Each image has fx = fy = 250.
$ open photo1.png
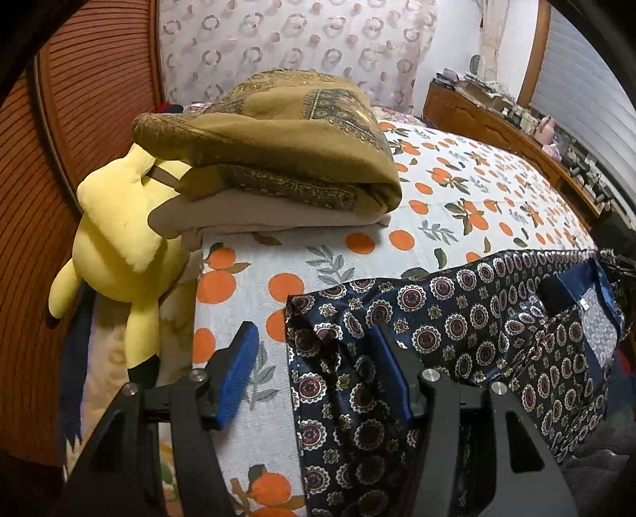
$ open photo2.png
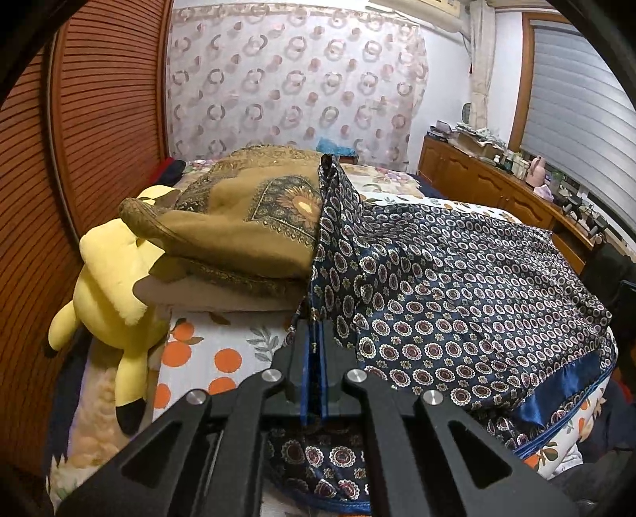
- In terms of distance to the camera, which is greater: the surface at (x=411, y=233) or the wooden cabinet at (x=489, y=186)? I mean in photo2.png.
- the wooden cabinet at (x=489, y=186)
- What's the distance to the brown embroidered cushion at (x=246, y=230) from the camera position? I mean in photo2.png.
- around 0.167 metres
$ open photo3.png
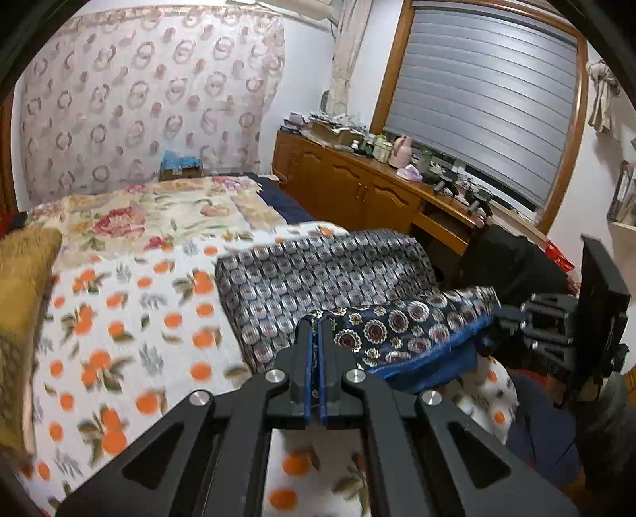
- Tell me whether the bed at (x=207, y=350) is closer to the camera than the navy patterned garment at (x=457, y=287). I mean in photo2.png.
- yes
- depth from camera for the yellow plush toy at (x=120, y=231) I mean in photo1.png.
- around 0.251 metres
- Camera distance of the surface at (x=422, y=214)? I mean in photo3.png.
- around 1.196 metres
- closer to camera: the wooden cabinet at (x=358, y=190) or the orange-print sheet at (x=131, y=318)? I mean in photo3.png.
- the orange-print sheet
